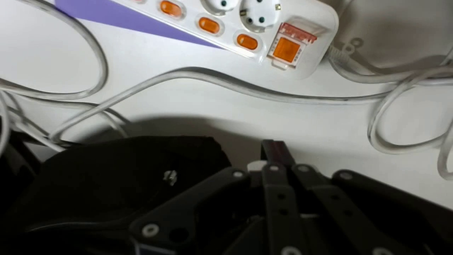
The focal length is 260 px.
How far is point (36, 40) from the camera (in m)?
0.345
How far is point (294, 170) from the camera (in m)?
0.126
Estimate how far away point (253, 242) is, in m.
0.083
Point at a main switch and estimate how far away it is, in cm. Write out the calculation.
Pixel: (286, 49)
Edges: (276, 46), (295, 55)
Apparent size = √((295 − 276)² + (55 − 46)²) = 21 px
Physical size ≈ 2.2 cm
Distance = focal length × physical size / apparent size = 260 × 2.2 / 21 = 27.2 cm
